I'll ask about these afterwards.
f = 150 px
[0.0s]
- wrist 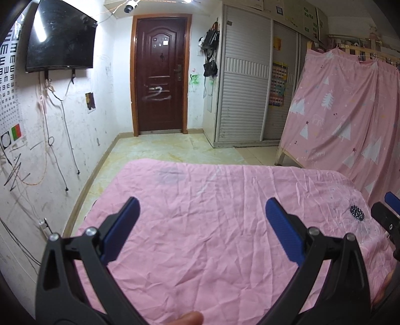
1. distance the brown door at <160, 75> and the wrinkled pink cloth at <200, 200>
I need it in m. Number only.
2.35
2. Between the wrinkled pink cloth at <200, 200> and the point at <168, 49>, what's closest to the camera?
wrinkled pink cloth at <200, 200>
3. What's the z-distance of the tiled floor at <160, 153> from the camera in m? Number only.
1.96
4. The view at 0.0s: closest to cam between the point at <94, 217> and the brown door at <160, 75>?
point at <94, 217>
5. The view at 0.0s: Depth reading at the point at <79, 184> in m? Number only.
1.02
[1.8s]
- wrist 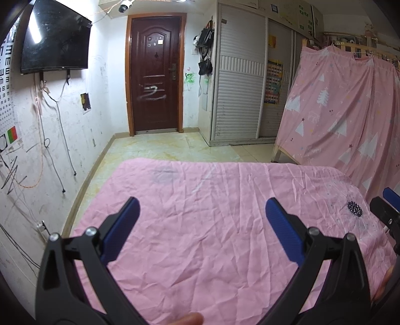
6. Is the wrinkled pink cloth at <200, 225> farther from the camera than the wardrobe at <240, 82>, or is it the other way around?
wardrobe
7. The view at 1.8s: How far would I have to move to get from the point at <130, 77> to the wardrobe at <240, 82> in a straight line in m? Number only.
1.61
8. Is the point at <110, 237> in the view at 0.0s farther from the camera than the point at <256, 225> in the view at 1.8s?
no
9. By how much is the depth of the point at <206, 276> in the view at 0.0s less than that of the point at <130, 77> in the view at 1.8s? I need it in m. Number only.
1.81
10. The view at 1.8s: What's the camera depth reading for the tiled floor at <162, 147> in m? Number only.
2.06
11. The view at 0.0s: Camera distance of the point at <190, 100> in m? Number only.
2.34
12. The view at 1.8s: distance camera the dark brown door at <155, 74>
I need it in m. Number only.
2.04
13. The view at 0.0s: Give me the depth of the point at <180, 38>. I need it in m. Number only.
1.81
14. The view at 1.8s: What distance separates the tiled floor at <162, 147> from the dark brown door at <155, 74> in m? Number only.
1.14
